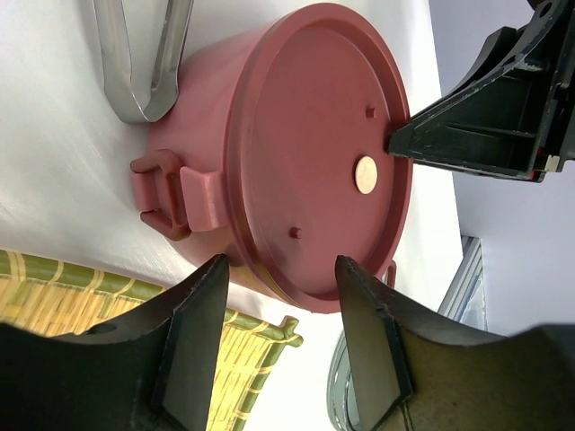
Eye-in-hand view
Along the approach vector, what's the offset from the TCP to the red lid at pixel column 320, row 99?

The red lid at pixel column 320, row 99: 2.5 inches.

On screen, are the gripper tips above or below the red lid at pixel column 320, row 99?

In the image, the gripper tips are below the red lid at pixel column 320, row 99.

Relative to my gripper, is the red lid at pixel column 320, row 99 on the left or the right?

From what I can see, right.

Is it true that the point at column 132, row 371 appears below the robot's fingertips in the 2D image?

Yes.

